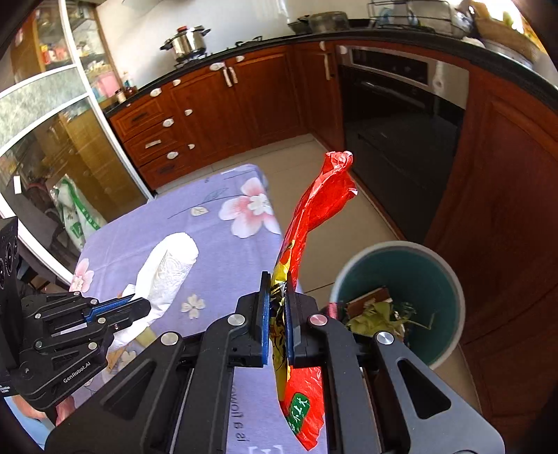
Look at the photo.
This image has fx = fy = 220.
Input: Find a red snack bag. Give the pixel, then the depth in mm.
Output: 314,210, 114 millimeters
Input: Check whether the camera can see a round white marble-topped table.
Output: no
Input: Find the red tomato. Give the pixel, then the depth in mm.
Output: not found
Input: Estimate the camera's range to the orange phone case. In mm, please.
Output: no orange phone case in view
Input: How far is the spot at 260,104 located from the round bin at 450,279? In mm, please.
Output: 1330
